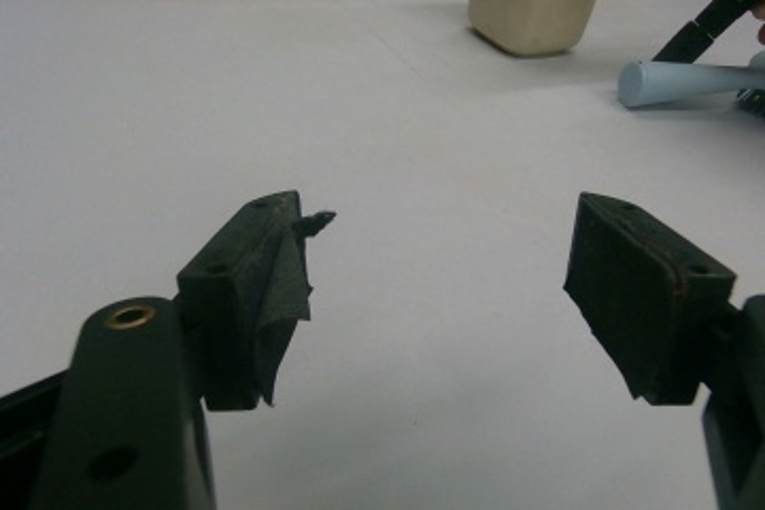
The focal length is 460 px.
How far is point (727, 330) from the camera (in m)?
0.08
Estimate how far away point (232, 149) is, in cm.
23.3
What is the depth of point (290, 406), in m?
0.14
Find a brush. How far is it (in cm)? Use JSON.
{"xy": [732, 81], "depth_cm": 33.3}
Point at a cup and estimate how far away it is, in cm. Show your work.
Location: (530, 24)
Opposite edges: (472, 28), (585, 28)
Span in pixels = 585 - 472 = 113 px
Physical span ~ 9.1 cm
Distance = focal length * physical span / span in pixels = 460 * 9.1 / 113 = 37.0 cm
